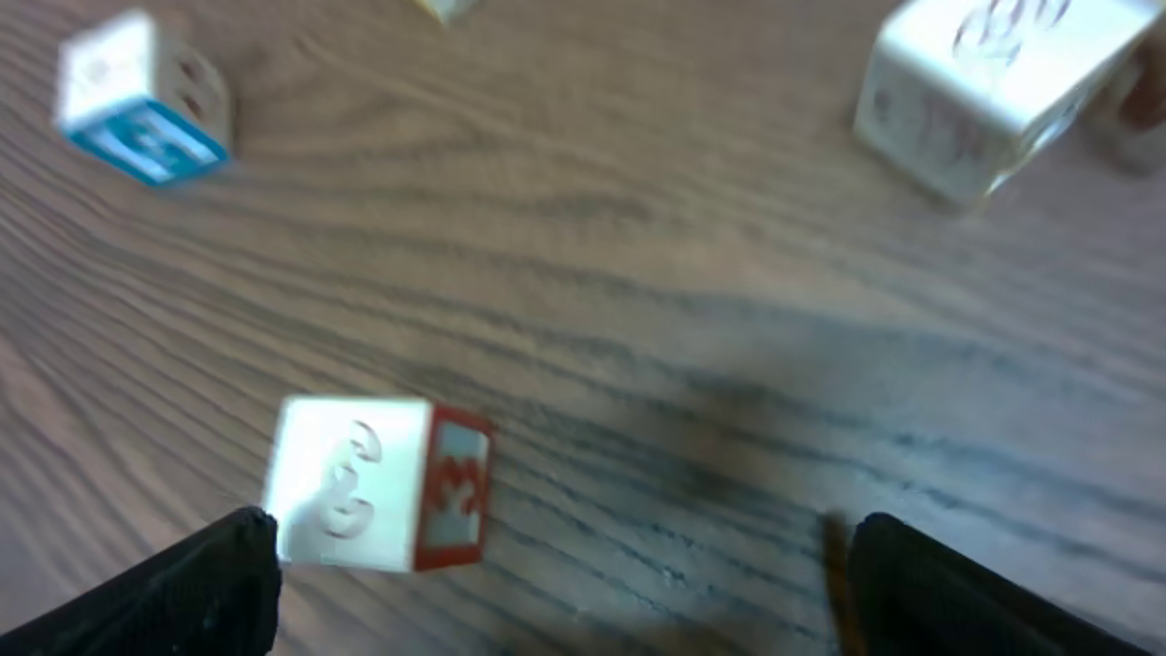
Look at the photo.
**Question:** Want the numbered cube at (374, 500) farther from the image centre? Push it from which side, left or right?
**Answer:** right

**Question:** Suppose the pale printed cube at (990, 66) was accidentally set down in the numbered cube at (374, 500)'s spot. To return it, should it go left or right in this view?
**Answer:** right

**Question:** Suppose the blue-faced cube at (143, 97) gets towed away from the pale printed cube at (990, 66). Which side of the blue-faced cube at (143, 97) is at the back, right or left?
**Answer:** right

